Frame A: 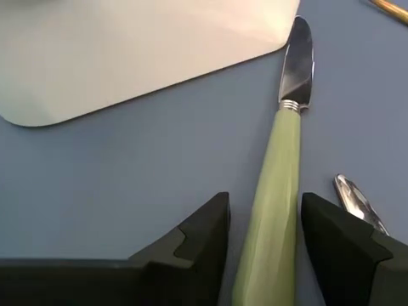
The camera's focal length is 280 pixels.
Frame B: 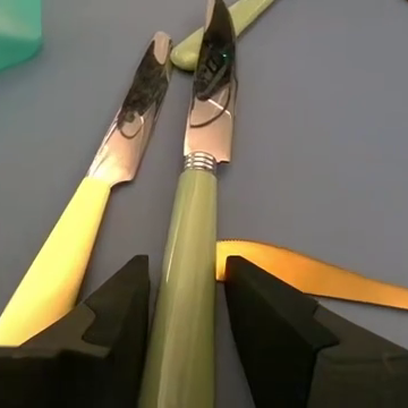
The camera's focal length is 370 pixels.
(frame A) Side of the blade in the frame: right.
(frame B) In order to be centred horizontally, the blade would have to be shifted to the right.
